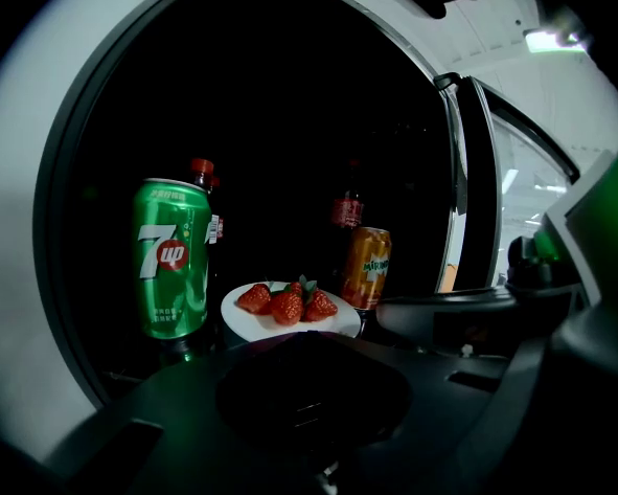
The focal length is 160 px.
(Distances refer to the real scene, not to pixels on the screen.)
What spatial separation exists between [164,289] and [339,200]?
24.5 cm

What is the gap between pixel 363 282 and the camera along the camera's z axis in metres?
0.20

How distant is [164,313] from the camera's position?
0.08m

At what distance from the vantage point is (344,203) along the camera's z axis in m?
0.24

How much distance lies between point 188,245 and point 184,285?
0.089 ft

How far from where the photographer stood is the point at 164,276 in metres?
0.08

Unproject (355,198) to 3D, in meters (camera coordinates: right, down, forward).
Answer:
(0.075, -0.080, 0.247)

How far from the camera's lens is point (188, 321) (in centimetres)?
9.1

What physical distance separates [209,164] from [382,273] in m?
0.25

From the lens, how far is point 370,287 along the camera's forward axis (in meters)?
0.20

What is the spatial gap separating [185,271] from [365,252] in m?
0.19

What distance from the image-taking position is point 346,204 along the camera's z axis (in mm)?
243

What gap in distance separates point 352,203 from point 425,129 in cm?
16.0

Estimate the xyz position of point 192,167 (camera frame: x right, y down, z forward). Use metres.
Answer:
(-0.121, -0.085, 0.132)

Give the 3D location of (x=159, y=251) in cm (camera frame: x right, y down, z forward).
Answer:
(-8.9, 0.2, 7.2)

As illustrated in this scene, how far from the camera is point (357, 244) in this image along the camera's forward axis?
20.4cm

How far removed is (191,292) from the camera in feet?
0.30
